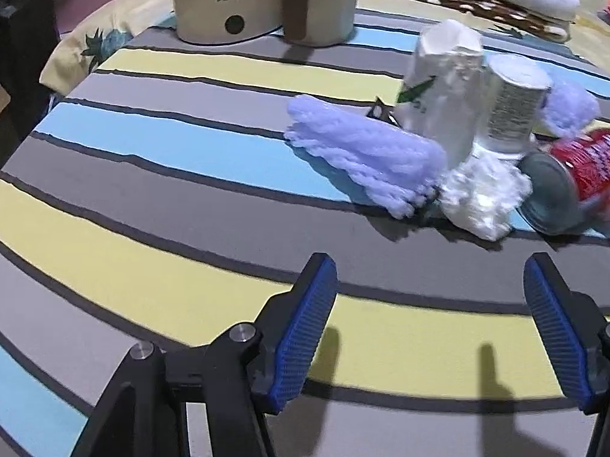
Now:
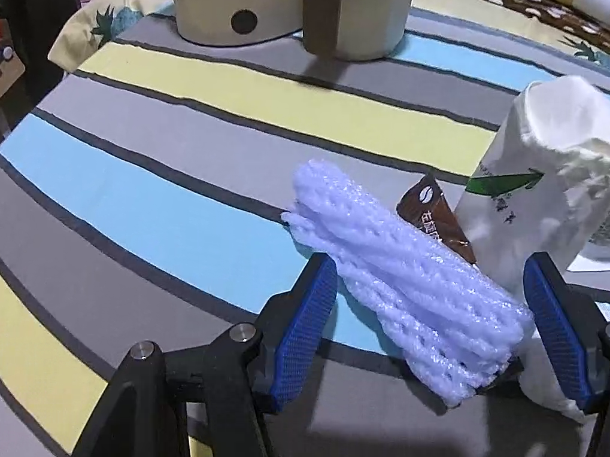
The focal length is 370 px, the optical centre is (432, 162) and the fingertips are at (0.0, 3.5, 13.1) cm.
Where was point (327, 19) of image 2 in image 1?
[299, 17]
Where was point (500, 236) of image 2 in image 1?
[419, 124]
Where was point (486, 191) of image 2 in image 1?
[408, 98]
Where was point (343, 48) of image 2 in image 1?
[310, 38]
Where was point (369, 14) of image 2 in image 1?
[327, 12]
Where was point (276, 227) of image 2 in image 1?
[279, 142]
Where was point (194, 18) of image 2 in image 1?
[195, 25]
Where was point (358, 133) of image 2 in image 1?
[327, 88]
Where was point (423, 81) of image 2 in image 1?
[369, 56]
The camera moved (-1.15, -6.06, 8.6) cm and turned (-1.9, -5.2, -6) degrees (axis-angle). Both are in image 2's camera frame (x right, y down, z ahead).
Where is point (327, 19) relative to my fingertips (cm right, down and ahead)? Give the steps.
In image 1: (299, 17)
Lens distortion: too large to triangulate
Estimated depth ≈ 19.3 cm
Right of the camera ≈ -6.0 cm
Down from the camera ≈ -8.2 cm
Offset = (right, down, depth) - fingertips = (-6.0, -8.2, 19.3) - (0.0, 3.5, 13.1) = (-6.0, -11.7, 6.2) cm
Between the fingers? no
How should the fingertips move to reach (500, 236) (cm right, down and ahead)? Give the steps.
In image 1: (419, 124)
Lens distortion: small
Without the rotation = (419, 124) rotated by (1.9, 5.2, 6) degrees = (457, 112)
Parallax in y = 112 - 236 = -124 px
Pixels from centre = 112 - 162 = -50 px
Depth = (focal length · move down - pixels from centre · move ahead) / parallax = (370 · (-6.06) - (-50) · 8.6) / (-124) = (-2242.2 - (-430)) / (-124) = -1812.2 / (-124) = 14.6 cm
Right of the camera = (x - centre x) · depth / focal length = (500 - 432) · 14.6 / 370 = 2.7 cm
Down from the camera = (y - centre y) · depth / focal length = (236 - 162) · 14.6 / 370 = 2.9 cm
Offset = (right, down, depth) - fingertips = (2.7, 2.9, 14.6) - (0.0, 3.5, 13.1) = (2.7, -0.6, 1.5) cm
Between the fingers? no
